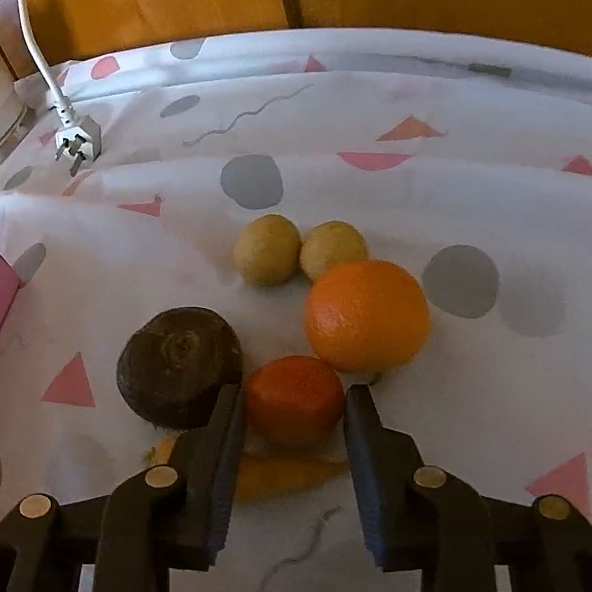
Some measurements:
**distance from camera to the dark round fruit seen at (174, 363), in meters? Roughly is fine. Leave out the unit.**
0.13

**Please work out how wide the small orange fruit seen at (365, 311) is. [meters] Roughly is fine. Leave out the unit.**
0.04

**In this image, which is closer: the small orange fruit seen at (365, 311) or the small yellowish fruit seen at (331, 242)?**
small orange fruit

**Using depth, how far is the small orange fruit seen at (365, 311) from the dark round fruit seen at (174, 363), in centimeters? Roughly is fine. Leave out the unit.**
6

